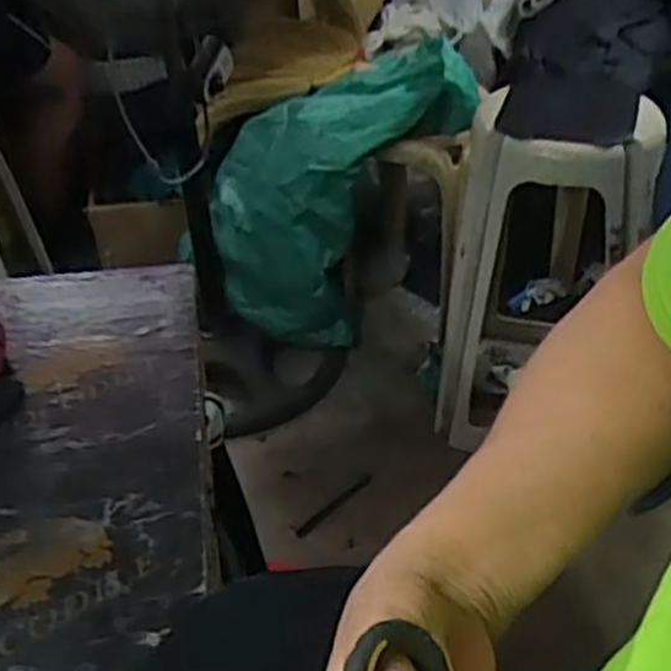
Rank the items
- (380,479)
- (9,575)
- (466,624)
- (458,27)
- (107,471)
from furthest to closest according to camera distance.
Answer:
(458,27), (380,479), (107,471), (9,575), (466,624)

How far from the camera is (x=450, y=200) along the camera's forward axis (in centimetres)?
161.0

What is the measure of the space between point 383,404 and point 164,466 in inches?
45.46

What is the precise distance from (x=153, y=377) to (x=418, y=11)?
1.433 metres

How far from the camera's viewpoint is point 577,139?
1.196 meters

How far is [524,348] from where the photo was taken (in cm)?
171.5

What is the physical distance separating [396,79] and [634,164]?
445mm

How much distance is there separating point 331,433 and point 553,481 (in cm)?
120.6

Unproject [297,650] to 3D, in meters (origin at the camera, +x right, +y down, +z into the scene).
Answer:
(-0.016, 0.131, 0.357)

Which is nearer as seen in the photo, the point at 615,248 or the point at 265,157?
the point at 615,248

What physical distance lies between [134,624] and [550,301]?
1542 millimetres

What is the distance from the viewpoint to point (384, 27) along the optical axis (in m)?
1.755

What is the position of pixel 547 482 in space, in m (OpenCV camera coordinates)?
(0.091, 0.063, 0.370)

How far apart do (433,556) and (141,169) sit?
5.091ft

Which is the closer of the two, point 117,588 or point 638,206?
point 117,588

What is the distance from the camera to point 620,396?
1.258ft

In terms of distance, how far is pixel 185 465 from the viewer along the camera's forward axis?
0.495 meters

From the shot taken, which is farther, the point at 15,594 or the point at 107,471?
the point at 107,471

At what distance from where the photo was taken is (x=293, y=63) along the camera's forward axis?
1.765 m

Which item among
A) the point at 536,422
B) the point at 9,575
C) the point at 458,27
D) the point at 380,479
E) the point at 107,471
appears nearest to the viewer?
the point at 536,422

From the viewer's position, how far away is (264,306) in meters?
1.643

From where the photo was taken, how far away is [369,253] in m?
1.889

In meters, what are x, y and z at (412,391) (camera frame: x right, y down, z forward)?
(0.147, 0.107, 1.664)
